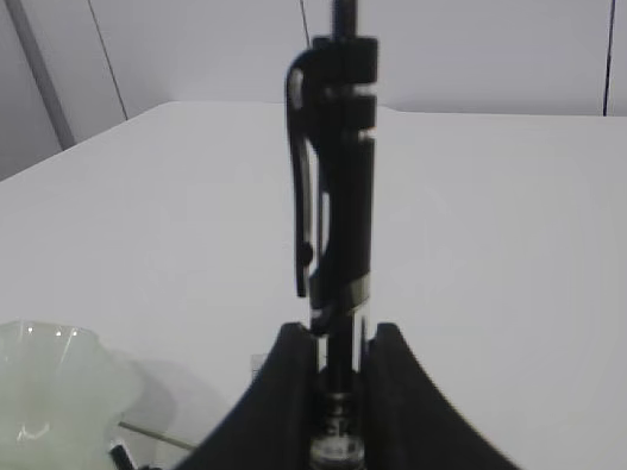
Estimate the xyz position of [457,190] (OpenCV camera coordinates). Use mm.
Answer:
(144, -44, 575)

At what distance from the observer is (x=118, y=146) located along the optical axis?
85.1 centimetres

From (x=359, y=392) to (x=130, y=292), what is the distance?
436 millimetres

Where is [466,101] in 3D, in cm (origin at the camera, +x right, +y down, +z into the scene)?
(20.9, -18.1, 78.1)

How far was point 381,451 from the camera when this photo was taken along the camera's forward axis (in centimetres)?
8.8

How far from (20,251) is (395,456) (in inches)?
24.00

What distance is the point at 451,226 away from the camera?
51.8 cm

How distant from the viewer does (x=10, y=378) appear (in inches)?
14.81

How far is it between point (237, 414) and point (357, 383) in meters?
0.024

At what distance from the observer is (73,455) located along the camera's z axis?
1.134 ft

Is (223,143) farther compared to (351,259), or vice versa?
(223,143)

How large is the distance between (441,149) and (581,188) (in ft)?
0.573

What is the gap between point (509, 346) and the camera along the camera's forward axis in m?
0.376

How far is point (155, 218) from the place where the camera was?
2.046 ft

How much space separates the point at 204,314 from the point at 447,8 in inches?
19.86

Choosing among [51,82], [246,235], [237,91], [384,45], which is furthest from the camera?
[51,82]

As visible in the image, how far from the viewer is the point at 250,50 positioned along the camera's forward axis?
0.882 metres

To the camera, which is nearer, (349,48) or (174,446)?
(349,48)

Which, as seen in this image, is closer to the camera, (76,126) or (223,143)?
(223,143)

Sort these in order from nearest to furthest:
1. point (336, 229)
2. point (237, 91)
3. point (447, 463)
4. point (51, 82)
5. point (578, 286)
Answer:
1. point (447, 463)
2. point (336, 229)
3. point (578, 286)
4. point (237, 91)
5. point (51, 82)

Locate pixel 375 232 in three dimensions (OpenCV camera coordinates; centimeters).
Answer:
(5.7, -0.2, 53.0)

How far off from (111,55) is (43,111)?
0.188 metres

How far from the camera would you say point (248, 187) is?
25.88 inches
